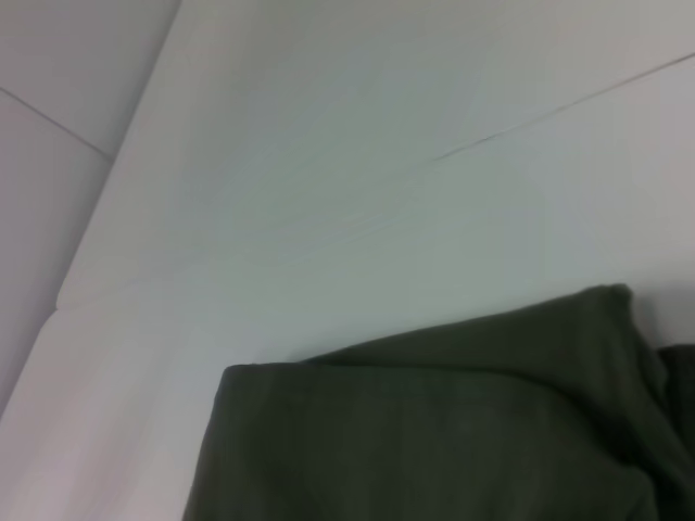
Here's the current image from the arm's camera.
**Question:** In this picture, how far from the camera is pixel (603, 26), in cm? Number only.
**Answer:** 34.3

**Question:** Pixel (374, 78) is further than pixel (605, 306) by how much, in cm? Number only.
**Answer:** 25.2

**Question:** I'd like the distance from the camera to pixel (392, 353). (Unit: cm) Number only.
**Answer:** 30.1

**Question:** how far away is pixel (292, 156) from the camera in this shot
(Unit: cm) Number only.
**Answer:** 51.8

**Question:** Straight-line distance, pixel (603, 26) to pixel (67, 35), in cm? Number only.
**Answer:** 73.5

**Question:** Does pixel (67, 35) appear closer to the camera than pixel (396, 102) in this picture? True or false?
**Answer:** False.

